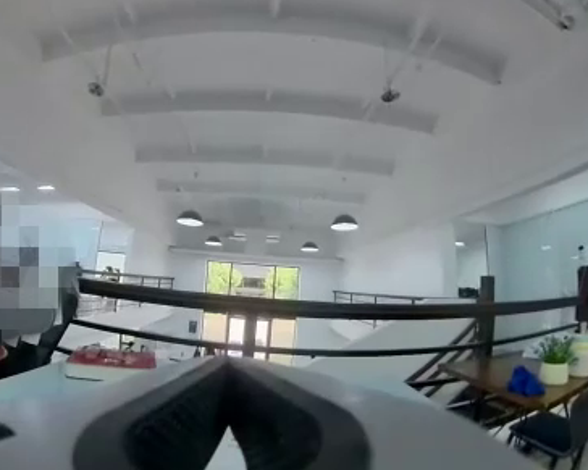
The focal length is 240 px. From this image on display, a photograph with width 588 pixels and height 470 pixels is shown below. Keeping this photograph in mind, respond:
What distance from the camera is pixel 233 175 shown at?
17.881 ft

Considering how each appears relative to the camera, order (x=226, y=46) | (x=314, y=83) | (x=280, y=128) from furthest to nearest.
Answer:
(x=280, y=128), (x=314, y=83), (x=226, y=46)

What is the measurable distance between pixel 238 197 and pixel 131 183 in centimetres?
268.2

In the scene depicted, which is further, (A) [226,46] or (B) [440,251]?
(B) [440,251]

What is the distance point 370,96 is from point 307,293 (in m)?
5.502

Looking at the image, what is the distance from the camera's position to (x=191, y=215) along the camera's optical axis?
4342 millimetres

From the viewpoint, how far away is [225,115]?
3.784 metres

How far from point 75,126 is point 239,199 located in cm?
418.6

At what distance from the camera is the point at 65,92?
2256 mm

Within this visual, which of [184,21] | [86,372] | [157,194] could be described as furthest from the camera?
[157,194]

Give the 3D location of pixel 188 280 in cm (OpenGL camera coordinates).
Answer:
(-311.5, -136.5, -671.2)

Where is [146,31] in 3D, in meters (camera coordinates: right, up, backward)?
(-1.466, 2.266, -1.881)

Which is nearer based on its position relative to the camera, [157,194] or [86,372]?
[86,372]

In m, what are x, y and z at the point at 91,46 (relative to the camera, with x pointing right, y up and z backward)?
(-2.169, 2.249, -1.763)

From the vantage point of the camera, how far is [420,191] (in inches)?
187.05

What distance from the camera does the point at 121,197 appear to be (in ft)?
14.172

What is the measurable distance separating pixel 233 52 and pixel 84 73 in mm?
2056

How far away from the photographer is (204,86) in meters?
3.102

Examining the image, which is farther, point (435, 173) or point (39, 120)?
point (435, 173)

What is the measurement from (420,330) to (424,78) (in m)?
3.239

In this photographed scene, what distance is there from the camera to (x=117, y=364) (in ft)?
1.832

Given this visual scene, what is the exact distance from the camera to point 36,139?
202.9cm

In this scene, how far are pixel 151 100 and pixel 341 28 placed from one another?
2.942 metres
